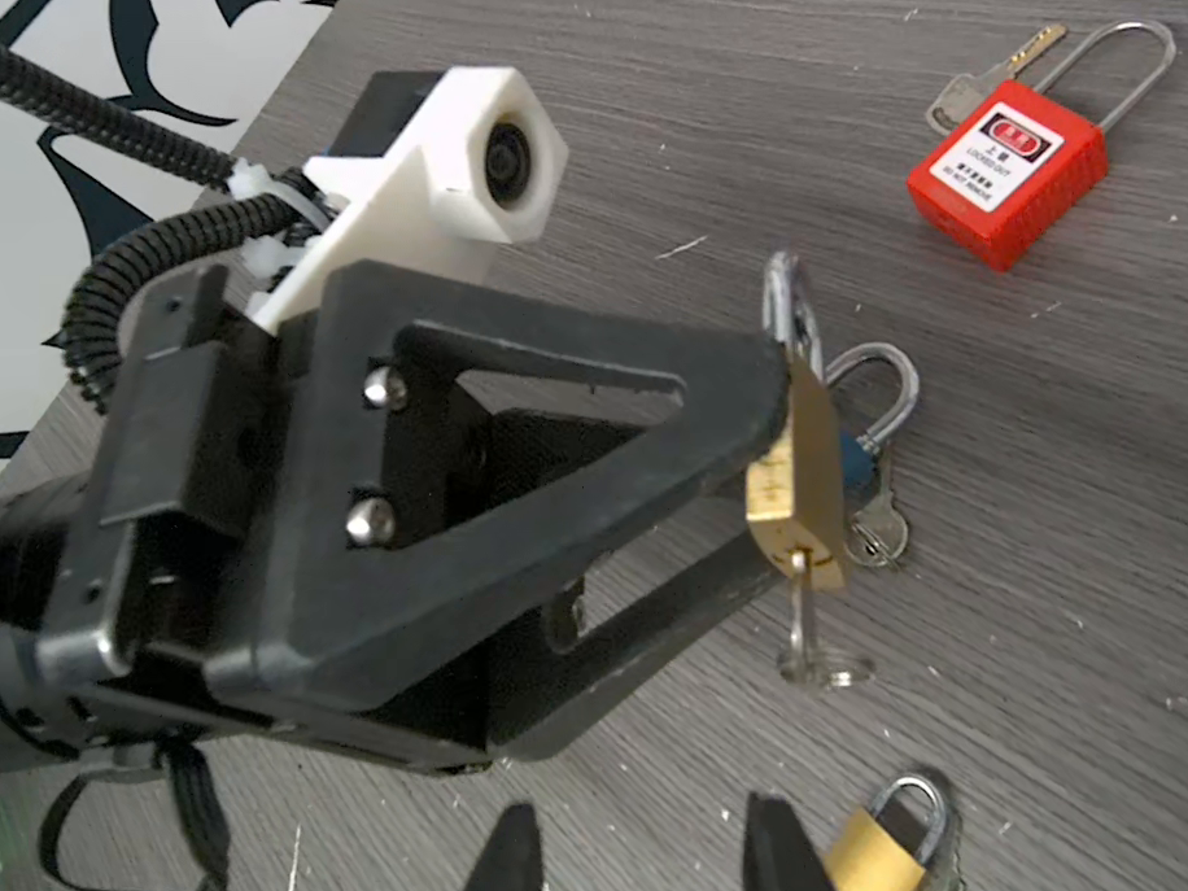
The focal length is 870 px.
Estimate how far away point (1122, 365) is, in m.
0.242
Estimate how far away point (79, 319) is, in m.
0.175
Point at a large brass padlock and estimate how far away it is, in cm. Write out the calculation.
Position in the image: (794, 480)
Edge pixels: (796, 353), (796, 551)
Size in pixels = 551 - 353 = 198 px
True size: about 2.8 cm
Depth = focal length * true size / size in pixels = 870 * 2.8 / 198 = 12.3 cm
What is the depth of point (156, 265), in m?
0.189
